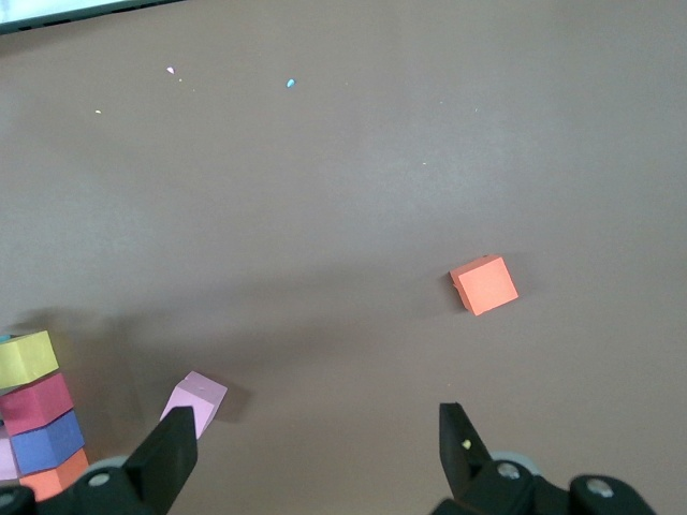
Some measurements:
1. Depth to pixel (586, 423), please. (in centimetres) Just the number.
61.3
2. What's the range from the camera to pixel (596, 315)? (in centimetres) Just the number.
59.6
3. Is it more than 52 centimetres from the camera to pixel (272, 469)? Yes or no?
yes
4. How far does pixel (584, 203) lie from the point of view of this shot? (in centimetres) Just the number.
58.1
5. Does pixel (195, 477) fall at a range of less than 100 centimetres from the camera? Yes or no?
yes
